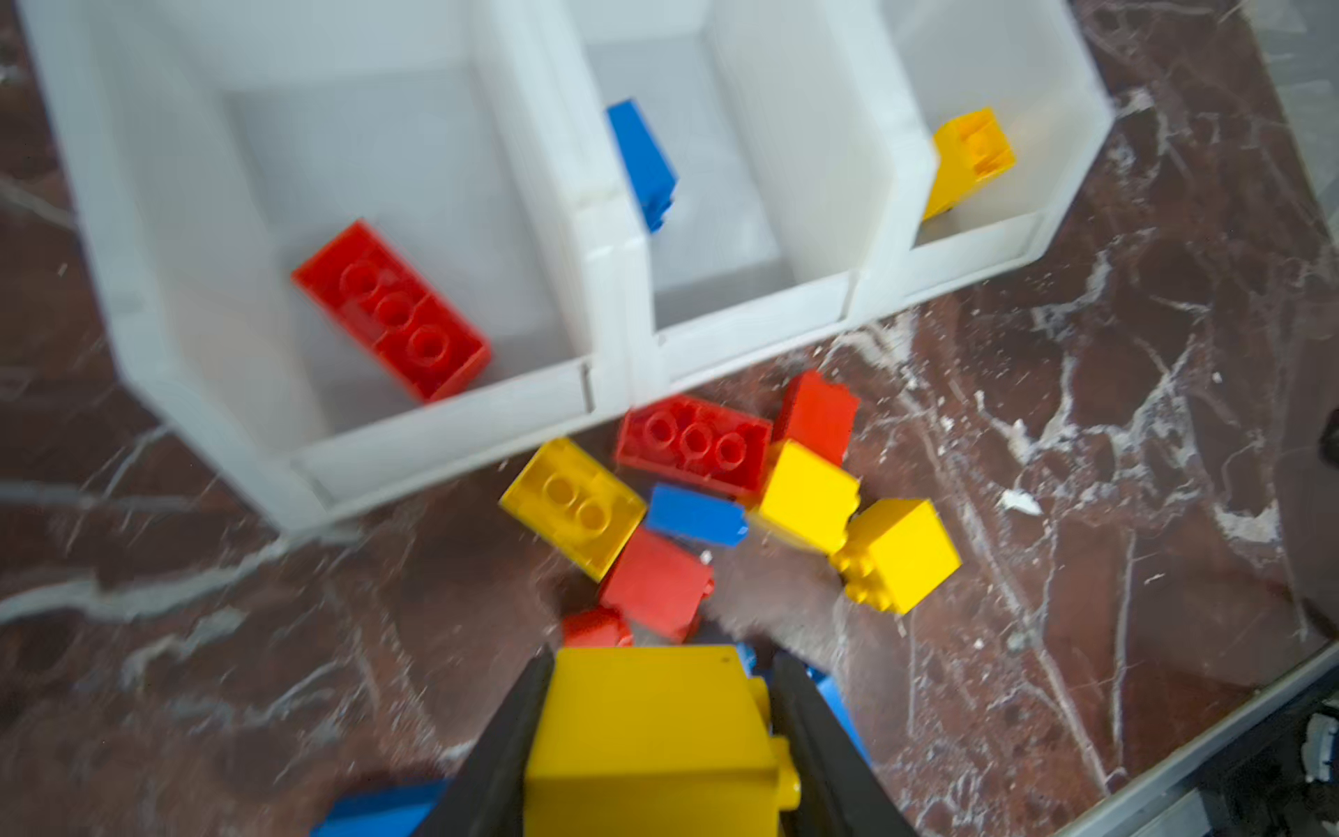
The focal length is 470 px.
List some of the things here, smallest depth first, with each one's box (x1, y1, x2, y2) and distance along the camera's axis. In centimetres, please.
- red toy brick: [561, 608, 633, 648]; 17.1 cm
- red toy brick: [292, 220, 491, 402]; 17.4 cm
- blue toy brick: [644, 484, 748, 547]; 18.3 cm
- red toy brick: [600, 527, 714, 642]; 19.3 cm
- blue toy brick: [607, 99, 677, 233]; 19.7 cm
- red toy brick: [614, 395, 772, 497]; 20.3 cm
- white compartment box: [20, 0, 645, 529]; 21.4 cm
- white compartment box: [533, 0, 937, 403]; 21.5 cm
- red toy brick: [773, 371, 859, 467]; 22.4 cm
- white compartment box: [857, 0, 1114, 319]; 22.8 cm

